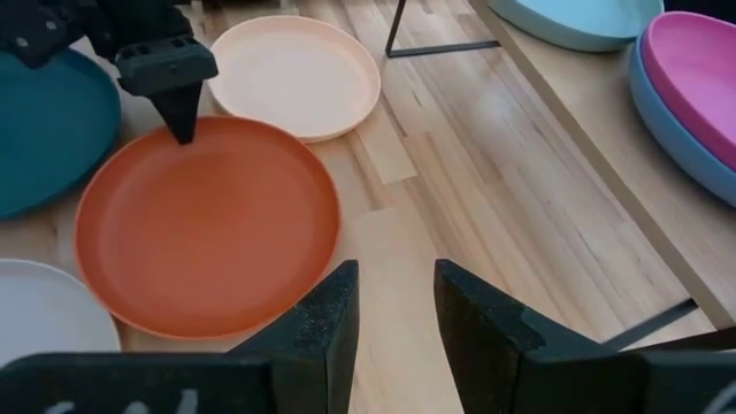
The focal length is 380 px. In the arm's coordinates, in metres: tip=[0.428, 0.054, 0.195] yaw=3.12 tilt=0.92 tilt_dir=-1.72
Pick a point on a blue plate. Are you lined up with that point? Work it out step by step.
Blue plate: pixel (661, 115)
Spot straight below the gripper: (337, 373)
Error right in the image ≈ 0.177 m
Error up in the image ≈ 0.127 m
Image right, in the arm's axes = (cos(yaw), sin(yaw)) = (cos(3.12), sin(3.12)) = (-1.000, 0.022)
Image up, in the arm's axes = (-sin(yaw), cos(yaw)) = (-0.022, -1.000)
Move = error right * image right + error up * image up = 0.177 * (-1.000, 0.022) + 0.127 * (-0.022, -1.000) = (-0.180, -0.123) m
Target = tip + move = (0.428, 0.054) + (-0.180, -0.123) = (0.248, -0.069) m
Length of the move = sqrt((-0.180)^2 + (-0.123)^2) = 0.218 m
Lined up (within 0.02 m)? 0.218 >= 0.02, so no
